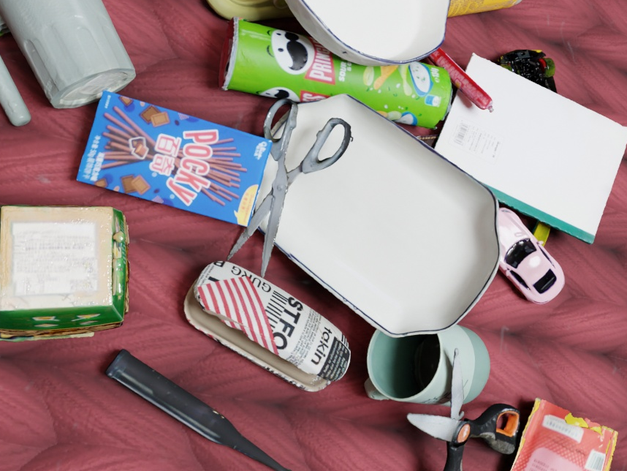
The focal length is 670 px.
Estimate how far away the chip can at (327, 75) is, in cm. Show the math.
Edges: (222, 52), (453, 97)
Real size across the view ≈ 24.3 cm
Size in the image = √((453 - 222)² + (97 - 52)²) = 235 px
Depth = focal length · real size / size in the image = 670 · 24.3 / 235 = 69.3 cm
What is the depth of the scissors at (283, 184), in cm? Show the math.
Edges: (331, 118), (262, 276)
Real size across the view ≈ 16.6 cm
Size in the image = √((331 - 262)² + (276 - 118)²) = 172 px
Depth = focal length · real size / size in the image = 670 · 16.6 / 172 = 64.7 cm
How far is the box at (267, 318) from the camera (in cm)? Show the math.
Edges: (193, 283), (346, 371)
Real size across the view ≈ 16.7 cm
Size in the image = √((346 - 193)² + (371 - 283)²) = 177 px
Depth = focal length · real size / size in the image = 670 · 16.7 / 177 = 63.2 cm
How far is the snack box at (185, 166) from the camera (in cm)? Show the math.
Edges: (89, 134), (260, 185)
Real size across the view ≈ 16.4 cm
Size in the image = √((260 - 89)² + (185 - 134)²) = 178 px
Depth = focal length · real size / size in the image = 670 · 16.4 / 178 = 61.7 cm
